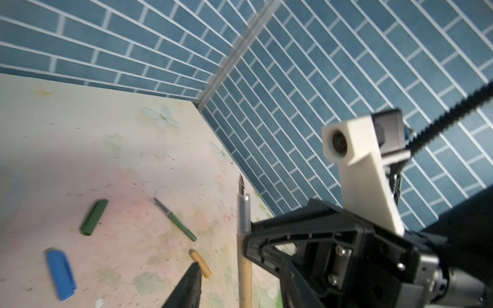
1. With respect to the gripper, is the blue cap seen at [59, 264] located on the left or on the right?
left
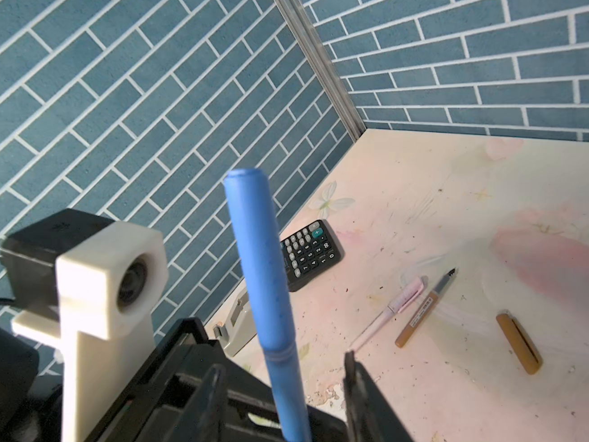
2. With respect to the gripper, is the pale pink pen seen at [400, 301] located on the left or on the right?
right
